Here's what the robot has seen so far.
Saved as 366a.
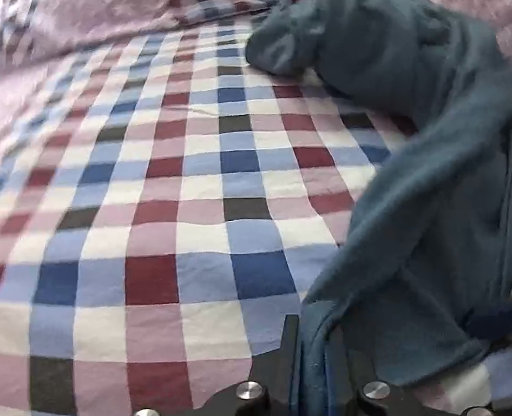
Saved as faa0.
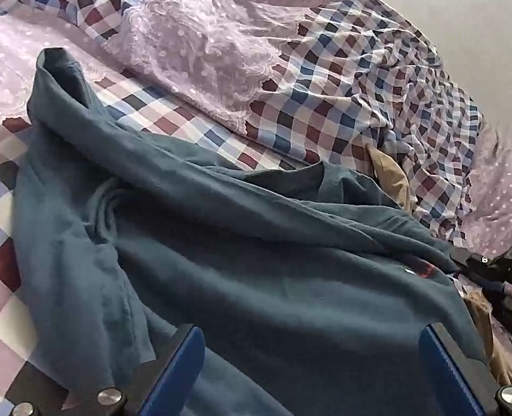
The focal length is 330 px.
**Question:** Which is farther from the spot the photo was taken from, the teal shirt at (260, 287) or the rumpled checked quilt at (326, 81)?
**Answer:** The rumpled checked quilt

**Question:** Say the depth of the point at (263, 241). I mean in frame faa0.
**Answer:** 22.7 centimeters

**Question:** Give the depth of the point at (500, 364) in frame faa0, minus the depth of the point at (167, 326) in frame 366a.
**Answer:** 11.0 centimeters

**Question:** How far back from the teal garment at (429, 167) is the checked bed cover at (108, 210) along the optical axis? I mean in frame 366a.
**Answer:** 2.9 centimeters

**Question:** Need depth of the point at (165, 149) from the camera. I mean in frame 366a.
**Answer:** 23.1 centimeters

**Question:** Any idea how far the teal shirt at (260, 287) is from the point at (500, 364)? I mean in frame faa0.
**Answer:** 25.8 centimeters

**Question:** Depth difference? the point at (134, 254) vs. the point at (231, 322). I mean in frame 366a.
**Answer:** 2.2 centimeters

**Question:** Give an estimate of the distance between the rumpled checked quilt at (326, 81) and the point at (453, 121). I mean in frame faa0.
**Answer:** 44.9 centimeters

